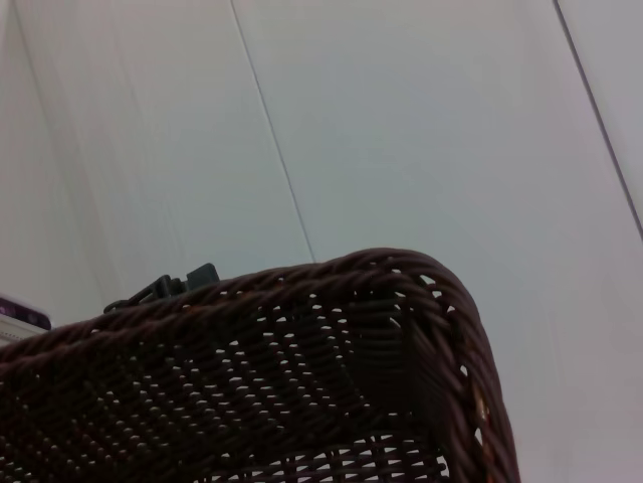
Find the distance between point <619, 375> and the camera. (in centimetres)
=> 47.2 cm
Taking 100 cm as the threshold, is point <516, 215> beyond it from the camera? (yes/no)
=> no
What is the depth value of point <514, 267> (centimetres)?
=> 51.5 cm
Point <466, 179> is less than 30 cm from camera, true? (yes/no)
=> no
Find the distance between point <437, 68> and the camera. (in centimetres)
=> 52.9 cm
